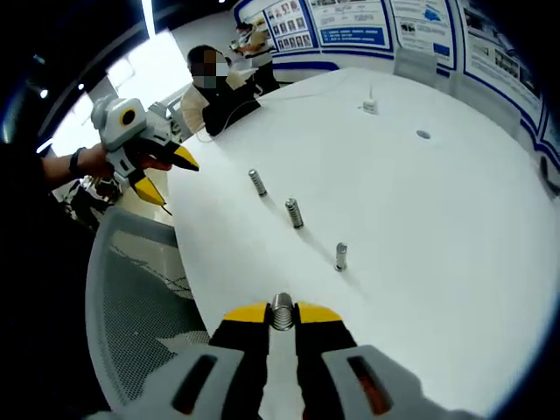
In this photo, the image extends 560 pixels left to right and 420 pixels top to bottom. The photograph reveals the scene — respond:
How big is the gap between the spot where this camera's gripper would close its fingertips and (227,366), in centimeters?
8.5

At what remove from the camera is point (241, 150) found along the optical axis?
1.493 ft

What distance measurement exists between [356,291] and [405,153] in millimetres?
297

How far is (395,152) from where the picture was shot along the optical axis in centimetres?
31.3

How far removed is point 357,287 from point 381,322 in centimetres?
5.6

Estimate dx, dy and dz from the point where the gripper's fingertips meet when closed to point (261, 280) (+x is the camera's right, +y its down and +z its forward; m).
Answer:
(-0.035, 0.027, 0.118)

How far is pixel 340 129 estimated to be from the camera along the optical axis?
0.399 m

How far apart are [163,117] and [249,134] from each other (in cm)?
183.2

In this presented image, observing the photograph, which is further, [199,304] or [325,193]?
[325,193]

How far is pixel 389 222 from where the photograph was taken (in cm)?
23.8

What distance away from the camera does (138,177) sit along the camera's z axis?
0.609ft

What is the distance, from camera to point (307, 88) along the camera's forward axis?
651 mm

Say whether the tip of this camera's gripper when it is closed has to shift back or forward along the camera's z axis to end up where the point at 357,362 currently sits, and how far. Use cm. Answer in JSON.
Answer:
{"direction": "back", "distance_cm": 7.9}

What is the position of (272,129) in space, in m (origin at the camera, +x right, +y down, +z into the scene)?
(-0.030, -0.250, 0.482)

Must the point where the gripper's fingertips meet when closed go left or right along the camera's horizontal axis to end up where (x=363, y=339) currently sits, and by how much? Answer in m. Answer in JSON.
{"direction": "right", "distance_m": 0.089}

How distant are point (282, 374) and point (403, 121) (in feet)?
1.954

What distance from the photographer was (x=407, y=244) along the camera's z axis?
0.212 m

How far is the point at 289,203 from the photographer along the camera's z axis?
23.3 centimetres

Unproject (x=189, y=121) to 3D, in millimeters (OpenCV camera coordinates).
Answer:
(-516, -526, 819)

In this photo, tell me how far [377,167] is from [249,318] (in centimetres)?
32.7

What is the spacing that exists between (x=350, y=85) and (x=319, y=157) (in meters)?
0.536

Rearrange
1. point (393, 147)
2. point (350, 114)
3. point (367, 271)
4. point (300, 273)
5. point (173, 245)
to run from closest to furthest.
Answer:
point (367, 271) < point (300, 273) < point (393, 147) < point (173, 245) < point (350, 114)

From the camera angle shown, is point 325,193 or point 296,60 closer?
point 325,193

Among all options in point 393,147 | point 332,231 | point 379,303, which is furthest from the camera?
point 393,147

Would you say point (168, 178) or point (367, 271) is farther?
point (168, 178)

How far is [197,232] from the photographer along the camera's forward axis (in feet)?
1.079

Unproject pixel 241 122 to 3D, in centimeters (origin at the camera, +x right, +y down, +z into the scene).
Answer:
(-15.2, -34.1, 58.9)
